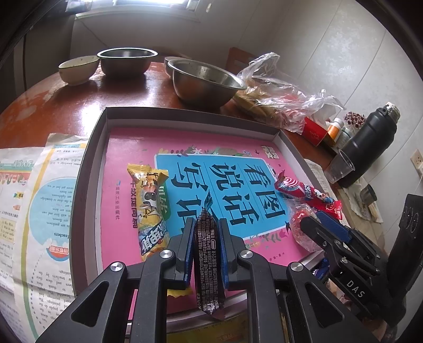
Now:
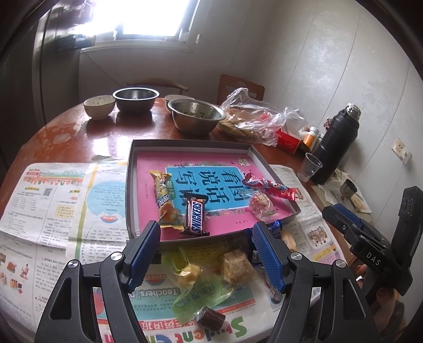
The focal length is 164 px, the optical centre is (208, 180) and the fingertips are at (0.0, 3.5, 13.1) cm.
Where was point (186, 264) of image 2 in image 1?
out of view
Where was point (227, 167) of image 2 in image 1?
[250, 159]
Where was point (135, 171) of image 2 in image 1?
[103, 161]
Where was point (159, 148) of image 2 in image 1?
[147, 121]
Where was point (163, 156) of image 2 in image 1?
[153, 135]
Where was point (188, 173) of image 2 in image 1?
[194, 167]
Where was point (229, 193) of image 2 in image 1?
[257, 205]
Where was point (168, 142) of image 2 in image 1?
[161, 112]
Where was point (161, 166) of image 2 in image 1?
[148, 153]
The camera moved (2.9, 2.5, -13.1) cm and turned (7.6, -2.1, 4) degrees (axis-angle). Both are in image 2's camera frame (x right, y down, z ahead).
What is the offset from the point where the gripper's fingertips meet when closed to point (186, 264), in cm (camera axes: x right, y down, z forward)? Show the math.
In image 1: out of view, so can't triangulate
Depth: about 17.8 cm
Right of the camera: about -2.6 cm
Down from the camera: about 10.1 cm
Offset = (right, down, depth) - fingertips = (-2.6, 10.1, 17.8) - (0.0, 3.5, 13.1) = (-2.6, 6.6, 4.7) cm
Would the fingertips close on that exact spot? no
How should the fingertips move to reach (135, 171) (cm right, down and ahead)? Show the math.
In image 1: (103, 161)
Lens distortion: too large to triangulate
Depth: about 28.2 cm
Right of the camera: about -13.5 cm
Down from the camera: about -1.8 cm
Offset = (right, down, depth) - fingertips = (-13.5, -1.8, 28.2) - (0.0, 3.5, 13.1) = (-13.5, -5.3, 15.1) cm
Would the fingertips close on that exact spot? no
